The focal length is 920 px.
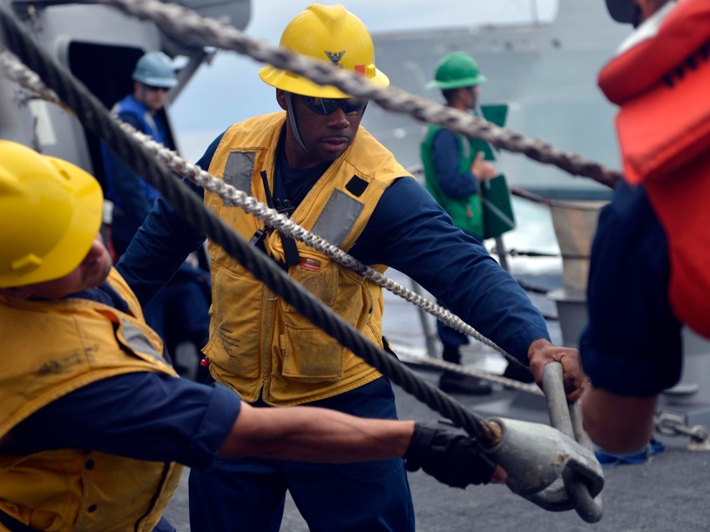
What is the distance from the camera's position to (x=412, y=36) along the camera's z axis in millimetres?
23766

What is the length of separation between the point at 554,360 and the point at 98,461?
97 cm

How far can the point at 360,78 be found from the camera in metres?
1.36

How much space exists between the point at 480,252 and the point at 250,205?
0.58 m

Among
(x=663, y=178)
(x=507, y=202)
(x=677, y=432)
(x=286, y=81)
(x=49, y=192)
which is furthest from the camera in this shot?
(x=507, y=202)

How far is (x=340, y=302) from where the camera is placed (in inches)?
93.5

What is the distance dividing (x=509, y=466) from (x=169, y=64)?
4.69m

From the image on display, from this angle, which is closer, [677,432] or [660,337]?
[660,337]

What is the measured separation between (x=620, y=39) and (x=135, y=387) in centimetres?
2071

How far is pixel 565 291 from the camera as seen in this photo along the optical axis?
5.22 meters

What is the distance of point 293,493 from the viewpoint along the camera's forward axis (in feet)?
7.67

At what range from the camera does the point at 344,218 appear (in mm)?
2300

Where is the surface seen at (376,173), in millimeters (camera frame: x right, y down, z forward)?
(56, -237, 2359)

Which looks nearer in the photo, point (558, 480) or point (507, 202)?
point (558, 480)

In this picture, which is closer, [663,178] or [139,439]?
[663,178]

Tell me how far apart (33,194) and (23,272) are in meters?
0.14

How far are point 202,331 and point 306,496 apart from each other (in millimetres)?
3710

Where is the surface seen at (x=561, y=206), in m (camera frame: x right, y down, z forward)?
(1.15, -0.33, 5.14)

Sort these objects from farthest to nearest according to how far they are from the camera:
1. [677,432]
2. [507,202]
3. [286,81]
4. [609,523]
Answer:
[507,202] → [677,432] → [609,523] → [286,81]

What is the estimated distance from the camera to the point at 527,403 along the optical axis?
542 cm

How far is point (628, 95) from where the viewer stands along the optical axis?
4.10 ft

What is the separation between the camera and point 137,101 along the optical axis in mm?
5682

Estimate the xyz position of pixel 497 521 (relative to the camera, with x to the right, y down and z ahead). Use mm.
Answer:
(610, 1095, 3933)
